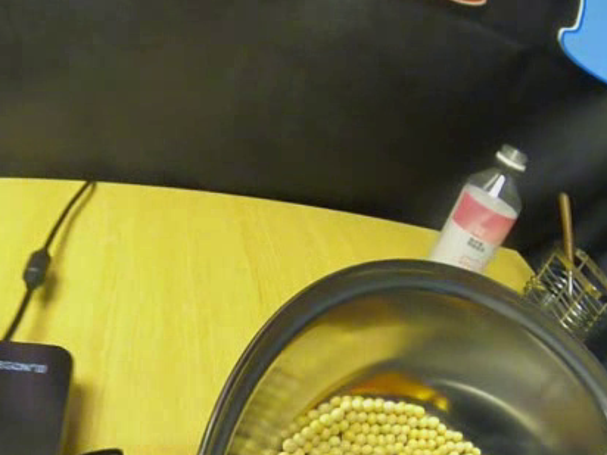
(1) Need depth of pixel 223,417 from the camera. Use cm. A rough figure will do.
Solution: 12 centimetres.
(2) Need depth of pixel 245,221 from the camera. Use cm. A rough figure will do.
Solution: 50 centimetres.
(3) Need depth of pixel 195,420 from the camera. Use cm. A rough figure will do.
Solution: 27 centimetres.
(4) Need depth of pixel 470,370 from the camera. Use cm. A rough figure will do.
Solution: 23 centimetres.
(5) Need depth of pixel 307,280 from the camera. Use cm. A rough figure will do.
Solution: 44 centimetres.
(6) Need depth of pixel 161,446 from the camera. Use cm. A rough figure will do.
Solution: 24 centimetres.
